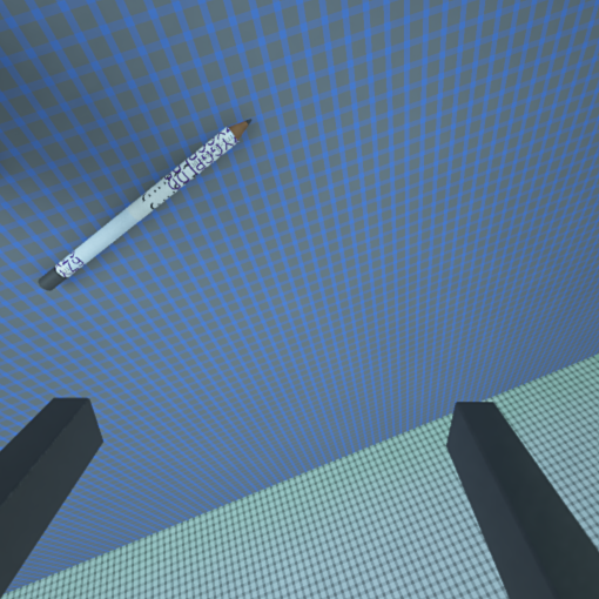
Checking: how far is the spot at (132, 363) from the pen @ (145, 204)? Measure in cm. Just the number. 12.7
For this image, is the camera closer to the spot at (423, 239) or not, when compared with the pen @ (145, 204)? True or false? False
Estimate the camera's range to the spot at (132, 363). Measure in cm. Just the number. 26.1
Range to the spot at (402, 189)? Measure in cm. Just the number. 23.0
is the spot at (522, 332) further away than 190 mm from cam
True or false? True
